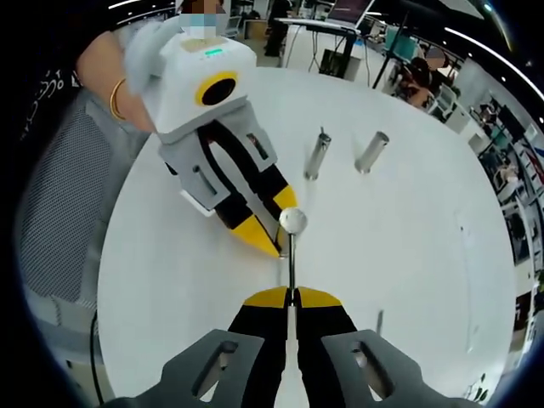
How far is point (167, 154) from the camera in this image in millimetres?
105

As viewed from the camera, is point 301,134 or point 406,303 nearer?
point 406,303

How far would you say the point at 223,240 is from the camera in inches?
6.61

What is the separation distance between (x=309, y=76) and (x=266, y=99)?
0.691 feet

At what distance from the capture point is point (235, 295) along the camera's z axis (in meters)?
0.146

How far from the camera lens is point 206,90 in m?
0.074

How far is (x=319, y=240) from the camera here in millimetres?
181

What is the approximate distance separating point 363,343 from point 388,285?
6.05 inches

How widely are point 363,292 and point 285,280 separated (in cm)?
8.4

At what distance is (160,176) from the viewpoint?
193 mm

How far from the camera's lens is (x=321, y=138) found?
16.3 cm

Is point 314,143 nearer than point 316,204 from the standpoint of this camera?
No

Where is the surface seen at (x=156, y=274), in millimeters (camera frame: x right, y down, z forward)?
(-128, 67, 140)

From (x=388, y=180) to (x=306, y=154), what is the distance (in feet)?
0.428

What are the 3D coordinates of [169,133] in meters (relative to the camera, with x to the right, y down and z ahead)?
(-0.072, -0.047, 0.090)

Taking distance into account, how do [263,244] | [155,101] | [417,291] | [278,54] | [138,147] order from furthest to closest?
[278,54] → [138,147] → [417,291] → [263,244] → [155,101]

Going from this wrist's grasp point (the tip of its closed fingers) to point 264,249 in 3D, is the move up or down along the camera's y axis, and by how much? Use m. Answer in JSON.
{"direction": "up", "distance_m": 0.028}

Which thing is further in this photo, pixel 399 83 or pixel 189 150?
pixel 399 83

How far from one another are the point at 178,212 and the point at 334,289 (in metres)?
0.182

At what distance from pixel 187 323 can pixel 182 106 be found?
173mm

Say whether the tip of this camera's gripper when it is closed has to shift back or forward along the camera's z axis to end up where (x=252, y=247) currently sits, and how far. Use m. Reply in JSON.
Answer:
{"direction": "forward", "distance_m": 0.044}

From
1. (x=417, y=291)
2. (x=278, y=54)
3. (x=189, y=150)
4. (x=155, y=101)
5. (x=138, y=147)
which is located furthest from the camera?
(x=278, y=54)

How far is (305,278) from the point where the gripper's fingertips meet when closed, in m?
0.040

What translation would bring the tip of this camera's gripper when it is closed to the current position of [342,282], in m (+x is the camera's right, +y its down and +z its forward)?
(0.054, 0.013, 0.037)

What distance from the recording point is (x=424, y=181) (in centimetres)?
25.7

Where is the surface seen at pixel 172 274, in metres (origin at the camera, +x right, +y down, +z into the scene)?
(-0.109, 0.066, 0.143)

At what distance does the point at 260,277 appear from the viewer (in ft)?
0.515
